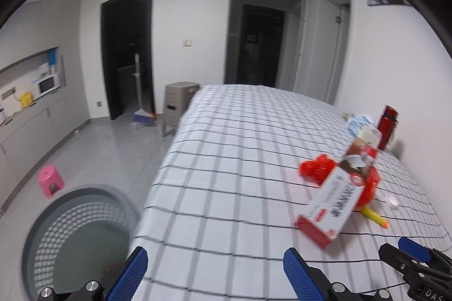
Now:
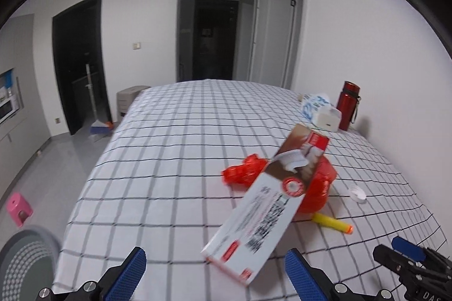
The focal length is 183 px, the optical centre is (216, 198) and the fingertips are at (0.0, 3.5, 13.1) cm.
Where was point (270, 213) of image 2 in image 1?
[344, 194]
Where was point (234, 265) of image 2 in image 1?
[322, 225]
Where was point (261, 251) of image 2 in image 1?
[339, 219]
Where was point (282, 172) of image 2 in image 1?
[349, 168]
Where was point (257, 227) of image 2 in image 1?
[337, 201]
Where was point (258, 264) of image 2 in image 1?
[337, 227]
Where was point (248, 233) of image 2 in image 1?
[331, 205]
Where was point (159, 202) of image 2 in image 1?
[250, 180]
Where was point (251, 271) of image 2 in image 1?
[334, 231]
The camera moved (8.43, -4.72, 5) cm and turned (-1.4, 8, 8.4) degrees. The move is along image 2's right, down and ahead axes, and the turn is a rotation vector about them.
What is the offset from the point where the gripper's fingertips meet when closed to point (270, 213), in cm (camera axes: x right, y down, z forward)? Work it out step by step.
Same point in image 1: (344, 194)
Lens distortion: too large to triangulate
Estimated depth: about 16.7 cm
Right of the camera: about 5.1 cm
Down from the camera: about 1.4 cm
Offset = (right, down, depth) - fingertips = (5.1, 1.4, 16.7) - (0.0, 3.5, 13.1) = (5.1, -2.1, 3.6) cm
Would the fingertips close on that exact spot? no
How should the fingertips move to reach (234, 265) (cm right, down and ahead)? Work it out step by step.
Same point in image 1: (322, 225)
Lens distortion: too large to triangulate
Estimated depth: about 14.9 cm
Right of the camera: about 1.5 cm
Down from the camera: about 5.7 cm
Offset = (right, down, depth) - fingertips = (1.5, 5.7, 14.9) - (0.0, 3.5, 13.1) = (1.5, 2.2, 1.8) cm
Would the fingertips close on that exact spot? no
